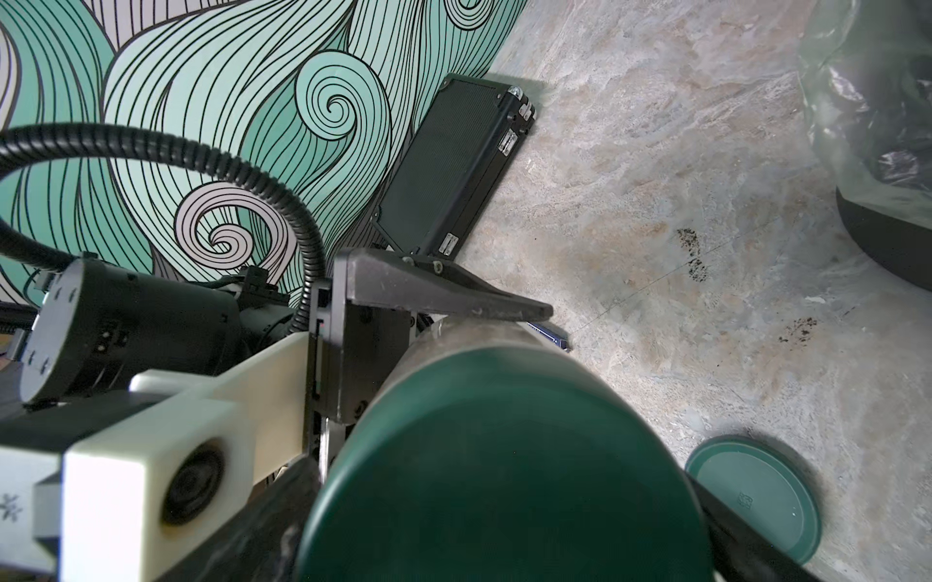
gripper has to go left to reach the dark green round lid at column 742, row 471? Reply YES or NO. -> NO.
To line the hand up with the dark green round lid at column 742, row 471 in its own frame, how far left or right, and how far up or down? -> To center the dark green round lid at column 742, row 471 on the tool axis, the gripper moves 0.208 m to the right and 0.146 m down.
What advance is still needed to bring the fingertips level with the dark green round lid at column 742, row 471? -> The axial distance from the jaws to the dark green round lid at column 742, row 471 is 0.107 m.
